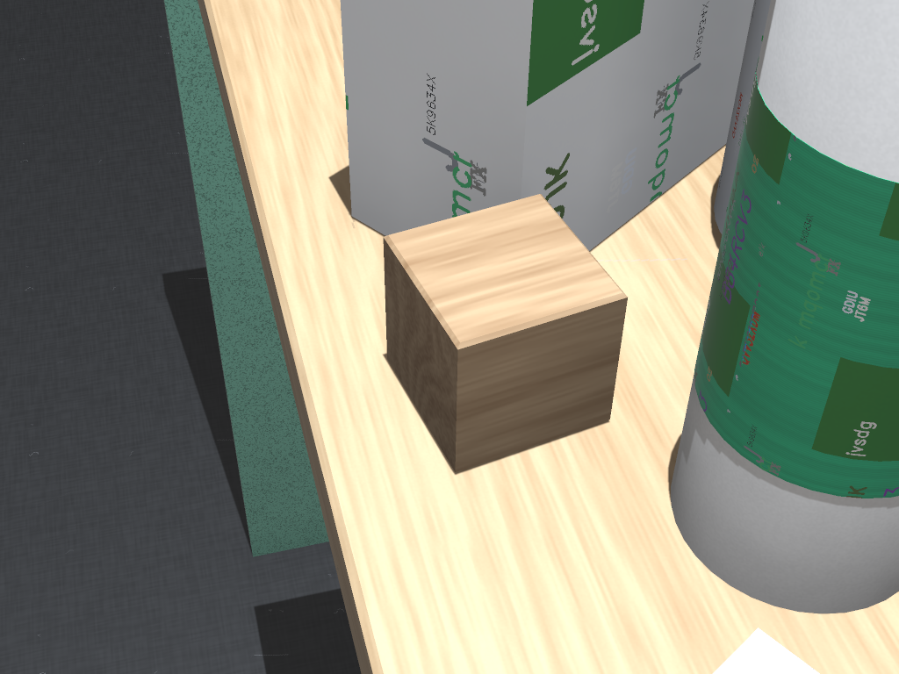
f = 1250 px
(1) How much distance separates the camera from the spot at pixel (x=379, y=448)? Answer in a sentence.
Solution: The spot at pixel (x=379, y=448) appears at a camera distance of 31.0 cm.
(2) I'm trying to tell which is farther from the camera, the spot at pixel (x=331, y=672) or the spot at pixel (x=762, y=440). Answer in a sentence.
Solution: Seen from the camera, of the spot at pixel (x=331, y=672) and the spot at pixel (x=762, y=440) the further one is the spot at pixel (x=331, y=672).
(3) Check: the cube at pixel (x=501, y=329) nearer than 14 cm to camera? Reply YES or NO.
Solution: NO
